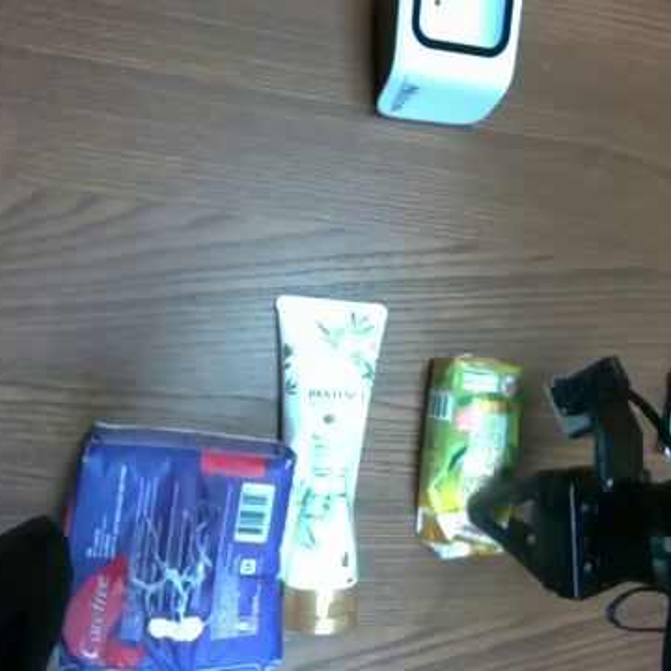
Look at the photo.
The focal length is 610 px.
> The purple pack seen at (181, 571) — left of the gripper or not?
yes
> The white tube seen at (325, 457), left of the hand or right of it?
left
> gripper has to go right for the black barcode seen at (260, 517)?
no
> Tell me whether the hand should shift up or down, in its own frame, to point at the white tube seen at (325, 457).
down
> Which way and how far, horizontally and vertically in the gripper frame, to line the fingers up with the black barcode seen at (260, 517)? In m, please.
0.068 metres to the left; 0.175 metres down
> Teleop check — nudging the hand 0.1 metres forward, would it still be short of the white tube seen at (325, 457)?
yes
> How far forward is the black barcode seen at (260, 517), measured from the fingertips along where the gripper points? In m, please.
0.198 metres
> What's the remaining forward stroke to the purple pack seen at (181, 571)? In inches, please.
6.6 inches
